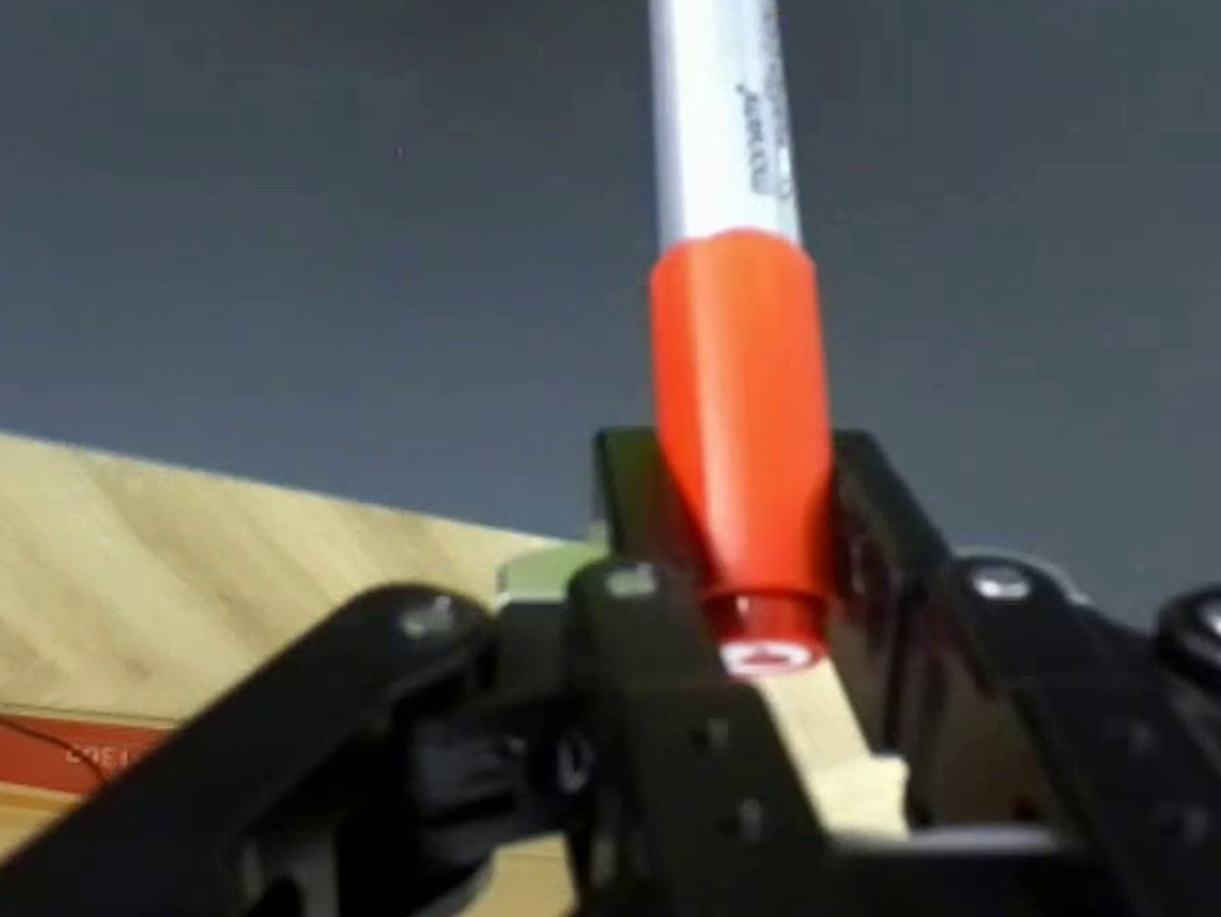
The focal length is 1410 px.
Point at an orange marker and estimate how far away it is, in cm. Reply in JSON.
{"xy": [742, 415], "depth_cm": 15.7}
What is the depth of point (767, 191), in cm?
17.0
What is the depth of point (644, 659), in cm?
11.4
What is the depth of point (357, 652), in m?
0.115
